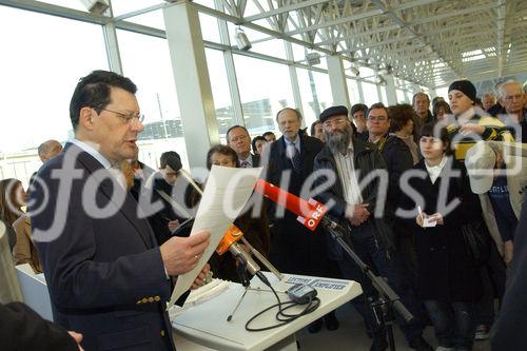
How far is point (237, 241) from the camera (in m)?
1.657
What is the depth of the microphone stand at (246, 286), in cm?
166.7
